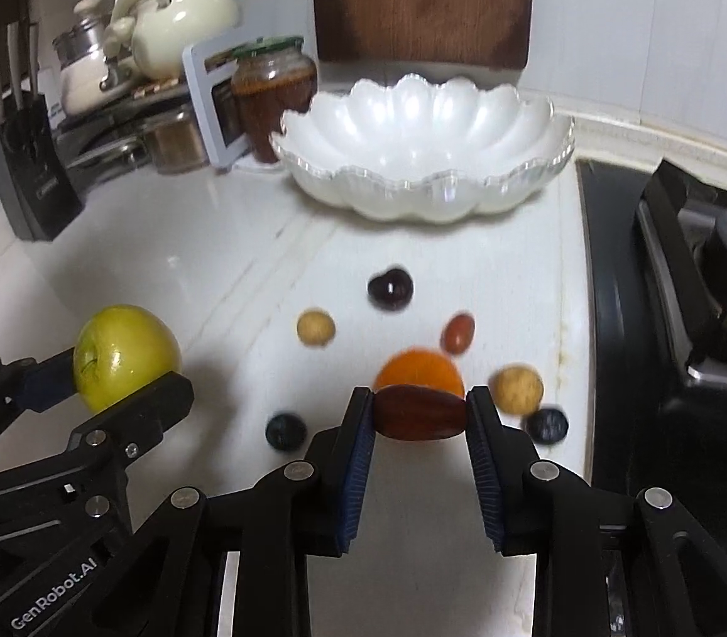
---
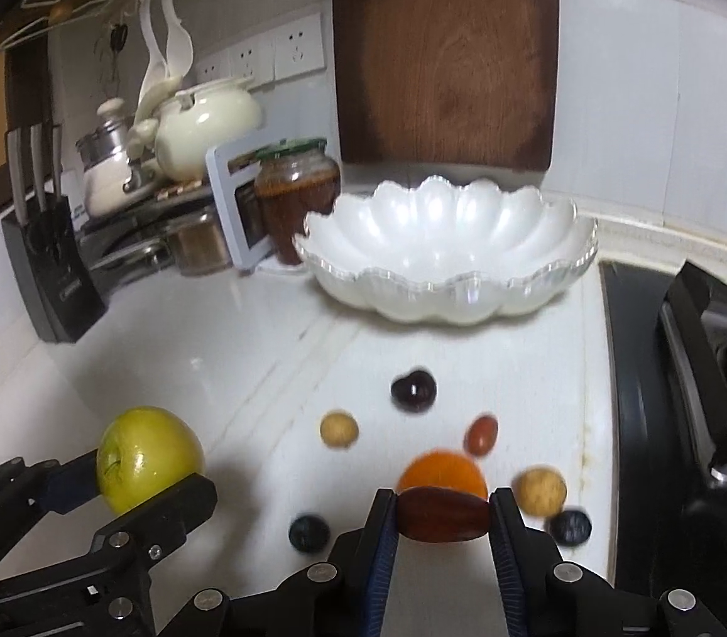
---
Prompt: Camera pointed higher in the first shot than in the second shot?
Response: No

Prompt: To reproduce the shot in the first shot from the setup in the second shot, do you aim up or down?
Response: Down

